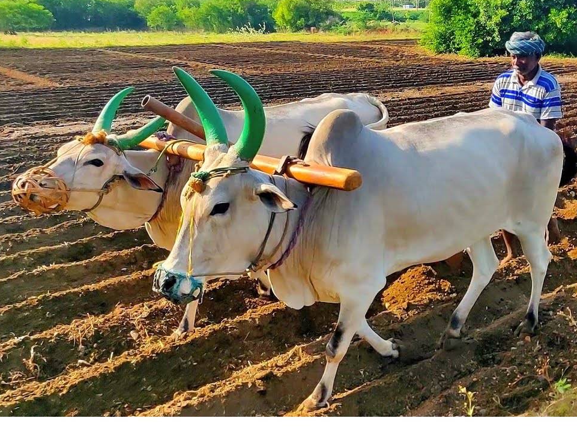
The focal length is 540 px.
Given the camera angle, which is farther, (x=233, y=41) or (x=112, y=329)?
(x=233, y=41)

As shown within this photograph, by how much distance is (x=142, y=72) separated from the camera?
57.9 ft

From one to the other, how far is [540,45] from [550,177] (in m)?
1.18

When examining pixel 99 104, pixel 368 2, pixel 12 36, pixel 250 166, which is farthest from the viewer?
pixel 368 2

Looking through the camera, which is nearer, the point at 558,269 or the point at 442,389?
the point at 442,389

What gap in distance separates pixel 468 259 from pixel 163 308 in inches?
103

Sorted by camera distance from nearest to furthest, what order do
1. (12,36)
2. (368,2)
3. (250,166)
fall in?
(250,166), (12,36), (368,2)

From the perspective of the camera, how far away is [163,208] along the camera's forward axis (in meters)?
3.68

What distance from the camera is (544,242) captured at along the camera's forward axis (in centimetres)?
366

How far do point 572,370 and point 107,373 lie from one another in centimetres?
285

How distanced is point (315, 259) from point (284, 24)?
32074 mm

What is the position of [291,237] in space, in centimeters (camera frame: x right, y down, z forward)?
(2, 11, 271)

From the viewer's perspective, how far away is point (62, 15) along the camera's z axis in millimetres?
19765

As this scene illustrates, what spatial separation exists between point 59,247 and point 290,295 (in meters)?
2.92

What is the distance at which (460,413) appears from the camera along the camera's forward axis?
9.86ft

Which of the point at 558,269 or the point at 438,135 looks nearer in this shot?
the point at 438,135

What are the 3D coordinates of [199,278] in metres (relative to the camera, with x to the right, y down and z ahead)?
(-0.40, 0.28, 2.42)

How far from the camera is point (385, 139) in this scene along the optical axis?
10.1 ft

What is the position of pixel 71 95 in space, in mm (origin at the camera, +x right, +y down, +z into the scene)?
(-5179, -2885, 12915)

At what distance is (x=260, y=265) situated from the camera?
268 cm

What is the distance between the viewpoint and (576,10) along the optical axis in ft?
51.8

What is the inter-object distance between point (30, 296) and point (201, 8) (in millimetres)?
27117

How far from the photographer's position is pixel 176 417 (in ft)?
9.66
